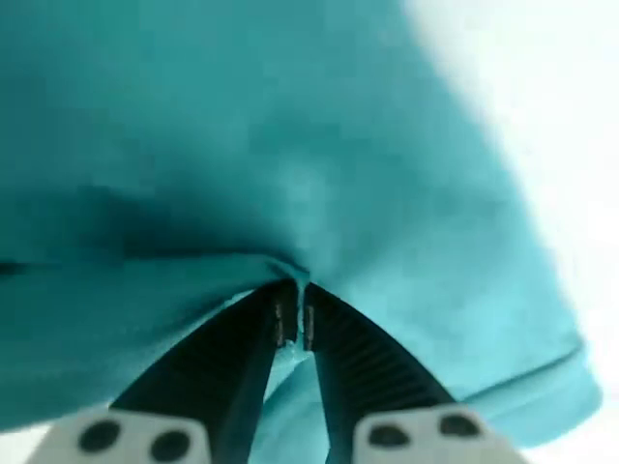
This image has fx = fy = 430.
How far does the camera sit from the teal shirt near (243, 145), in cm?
12.3 cm.
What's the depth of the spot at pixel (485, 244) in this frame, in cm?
13.3 cm.
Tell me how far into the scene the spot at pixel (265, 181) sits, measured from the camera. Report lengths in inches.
5.0 in.
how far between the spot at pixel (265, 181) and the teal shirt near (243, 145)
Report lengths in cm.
1.2 cm.
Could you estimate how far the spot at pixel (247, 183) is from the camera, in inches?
5.0 in.
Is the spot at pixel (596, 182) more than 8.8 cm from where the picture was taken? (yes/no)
Yes.
